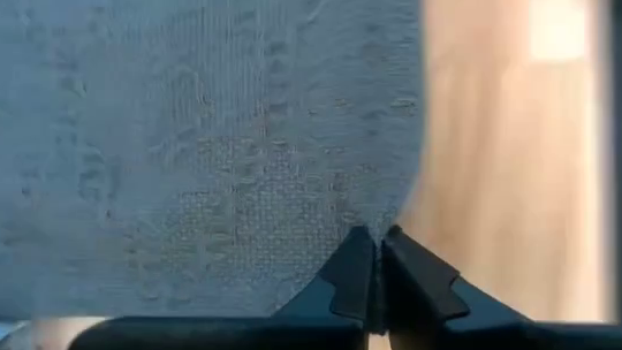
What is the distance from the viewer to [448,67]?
10.8 cm

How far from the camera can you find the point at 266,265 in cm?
10.7

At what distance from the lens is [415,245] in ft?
0.288

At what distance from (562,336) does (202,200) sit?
9.7 centimetres

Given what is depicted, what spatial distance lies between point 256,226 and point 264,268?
0.012 m

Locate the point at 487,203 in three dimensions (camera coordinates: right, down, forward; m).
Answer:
(0.052, 0.008, 0.107)

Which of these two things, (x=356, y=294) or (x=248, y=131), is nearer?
(x=356, y=294)

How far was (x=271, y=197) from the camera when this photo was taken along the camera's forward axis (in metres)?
0.107

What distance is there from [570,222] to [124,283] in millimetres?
134

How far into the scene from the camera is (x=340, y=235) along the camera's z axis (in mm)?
102

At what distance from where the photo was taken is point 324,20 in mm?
107

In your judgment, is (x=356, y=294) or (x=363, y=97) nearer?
(x=356, y=294)

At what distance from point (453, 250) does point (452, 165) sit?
0.025 metres

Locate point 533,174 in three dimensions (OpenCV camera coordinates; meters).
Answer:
(0.065, 0.000, 0.105)

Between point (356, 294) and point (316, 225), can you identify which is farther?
point (316, 225)

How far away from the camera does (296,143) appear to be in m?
0.106

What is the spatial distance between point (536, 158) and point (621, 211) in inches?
1.11

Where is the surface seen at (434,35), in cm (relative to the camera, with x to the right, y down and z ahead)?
(3.7, -4.1, 10.9)

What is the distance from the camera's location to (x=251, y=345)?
0.114 feet

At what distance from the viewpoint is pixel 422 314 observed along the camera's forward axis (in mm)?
63

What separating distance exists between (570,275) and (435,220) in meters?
0.042
